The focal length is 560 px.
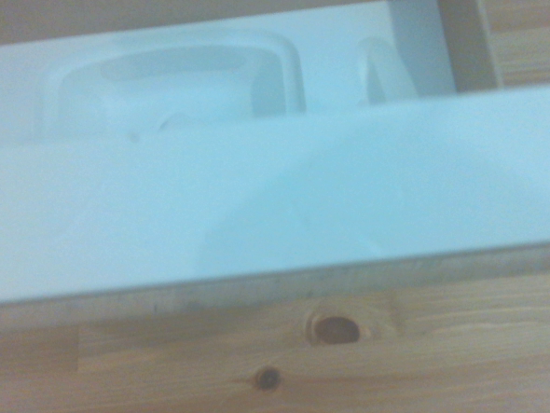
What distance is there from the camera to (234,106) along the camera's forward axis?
44.4cm

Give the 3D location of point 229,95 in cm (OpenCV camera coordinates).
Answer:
(-3.6, -8.8, 44.7)

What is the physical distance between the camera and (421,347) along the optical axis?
39.9 cm

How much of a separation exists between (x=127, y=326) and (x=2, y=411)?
101 millimetres

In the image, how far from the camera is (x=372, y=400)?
0.388 meters

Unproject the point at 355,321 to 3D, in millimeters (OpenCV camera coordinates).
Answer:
(58, 83, 408)

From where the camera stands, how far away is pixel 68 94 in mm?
439

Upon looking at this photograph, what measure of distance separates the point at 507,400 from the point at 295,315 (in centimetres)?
15.4

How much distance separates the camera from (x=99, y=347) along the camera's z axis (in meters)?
0.409

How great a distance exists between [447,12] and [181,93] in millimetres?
209

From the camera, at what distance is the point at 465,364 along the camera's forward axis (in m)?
0.394

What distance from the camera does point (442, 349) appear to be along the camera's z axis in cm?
39.8

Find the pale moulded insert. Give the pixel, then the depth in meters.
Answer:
[177, 75], 0.450 meters

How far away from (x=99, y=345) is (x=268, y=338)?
0.122 meters

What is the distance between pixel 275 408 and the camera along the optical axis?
389 mm
